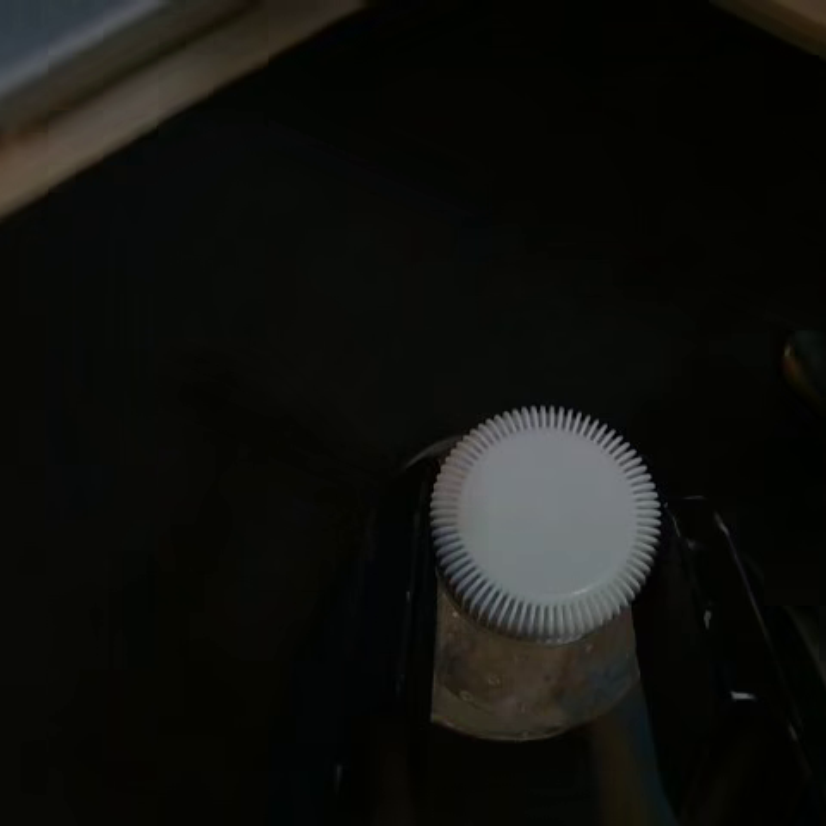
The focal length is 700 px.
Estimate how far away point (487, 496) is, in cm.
8.1
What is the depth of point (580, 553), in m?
0.079
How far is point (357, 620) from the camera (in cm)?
7.2
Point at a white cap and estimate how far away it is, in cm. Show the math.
Pixel: (544, 498)
Edge pixels: (545, 408), (545, 641)
Size in the image = 641 - 408 = 233 px
Physical size: about 2.8 cm
Depth = focal length * physical size / size in the image = 700 * 2.8 / 233 = 8.4 cm
